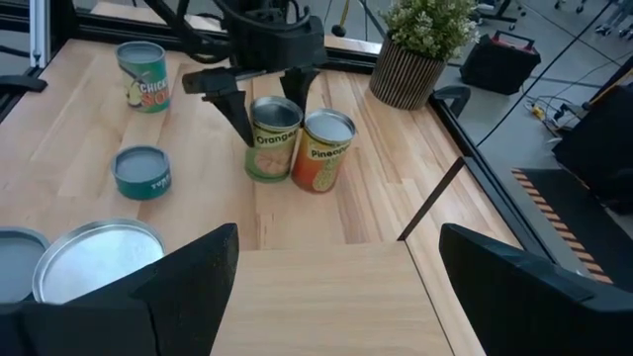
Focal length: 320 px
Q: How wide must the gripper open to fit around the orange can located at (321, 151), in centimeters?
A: 6.0 centimeters
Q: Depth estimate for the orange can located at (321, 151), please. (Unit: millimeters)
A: 409 millimeters
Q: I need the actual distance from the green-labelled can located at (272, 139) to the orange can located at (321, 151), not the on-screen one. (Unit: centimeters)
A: 6.5 centimeters
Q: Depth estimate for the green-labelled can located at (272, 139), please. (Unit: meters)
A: 0.409 meters
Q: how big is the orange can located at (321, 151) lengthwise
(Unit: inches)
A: 4.5 inches
